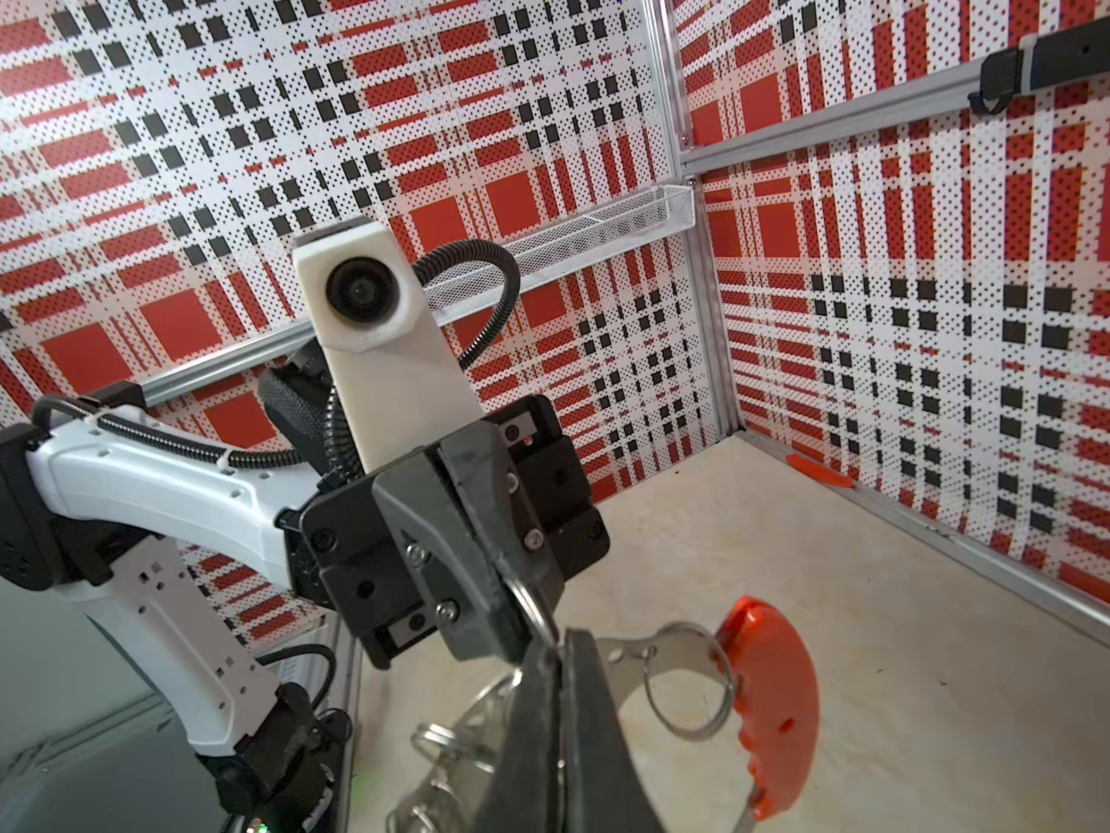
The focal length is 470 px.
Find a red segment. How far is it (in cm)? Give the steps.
Position in the image: (184, 327)
Opposite edges: (158, 337), (204, 311)
Span in the image = √((204 − 158)² + (337 − 311)²) = 53 px
True span ≈ 6.7 cm
Distance from the camera = focal length × true span ÷ span in the image = 470 × 6.7 ÷ 53 = 59.4 cm
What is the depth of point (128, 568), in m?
0.353
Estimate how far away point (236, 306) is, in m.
0.634
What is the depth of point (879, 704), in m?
0.427
